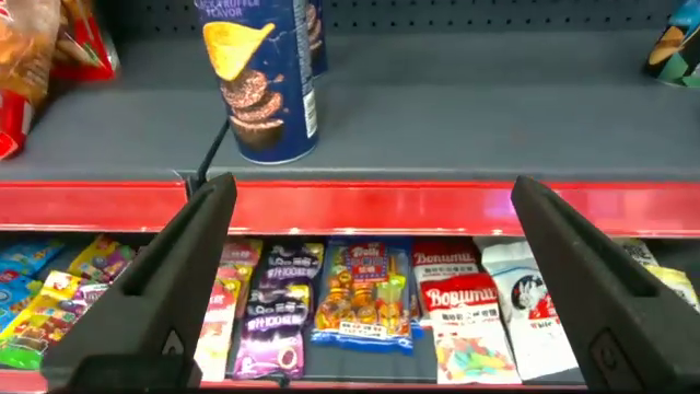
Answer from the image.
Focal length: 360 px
Please tell me the depth of the spot at <172, 64> as seen from the camera. Answer in mm.
418 mm.

Which has the lower depth value, the spot at <570, 271> or the blue can near <263, 89>?
The spot at <570, 271>.

quick check: the spot at <399, 351> or the spot at <349, 132> closer to cam?
The spot at <349, 132>.

depth from camera for the spot at <181, 61>
Answer in mm.
423 mm.

Guess how far the spot at <67, 215> is from the lens. Answer in mm.
285 mm.

